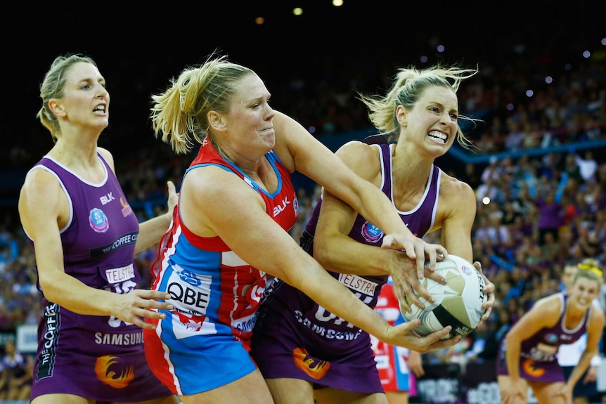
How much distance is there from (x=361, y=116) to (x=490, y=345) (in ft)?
55.3

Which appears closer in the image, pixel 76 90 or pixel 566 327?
pixel 76 90

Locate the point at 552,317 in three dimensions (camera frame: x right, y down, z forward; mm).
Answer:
(2247, 1040, 13211)

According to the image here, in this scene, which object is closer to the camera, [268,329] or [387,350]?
[268,329]

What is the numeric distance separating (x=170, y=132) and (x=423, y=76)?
1.27 meters

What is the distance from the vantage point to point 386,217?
19.3ft

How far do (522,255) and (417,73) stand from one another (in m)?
14.9

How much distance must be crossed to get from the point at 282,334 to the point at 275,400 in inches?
15.7

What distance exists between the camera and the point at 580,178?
23484 millimetres

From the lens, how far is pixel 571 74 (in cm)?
2937

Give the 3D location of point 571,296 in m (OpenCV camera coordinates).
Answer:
(2.44, 0.86, 13.34)

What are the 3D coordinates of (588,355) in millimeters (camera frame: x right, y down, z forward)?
(2748, 1480, 14086)

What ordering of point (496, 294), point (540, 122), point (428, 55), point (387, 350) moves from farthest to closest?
point (428, 55) > point (540, 122) > point (496, 294) > point (387, 350)

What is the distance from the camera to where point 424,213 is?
6871mm

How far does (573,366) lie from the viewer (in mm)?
15656

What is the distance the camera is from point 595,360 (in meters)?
14.6

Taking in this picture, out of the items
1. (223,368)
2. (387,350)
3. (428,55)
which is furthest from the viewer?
(428,55)

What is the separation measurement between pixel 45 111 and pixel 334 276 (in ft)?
6.58

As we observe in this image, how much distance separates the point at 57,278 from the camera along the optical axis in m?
6.49

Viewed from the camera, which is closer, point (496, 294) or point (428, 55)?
point (496, 294)

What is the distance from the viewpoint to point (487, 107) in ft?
98.5

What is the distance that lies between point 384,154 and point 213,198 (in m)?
1.67

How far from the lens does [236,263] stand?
5914mm
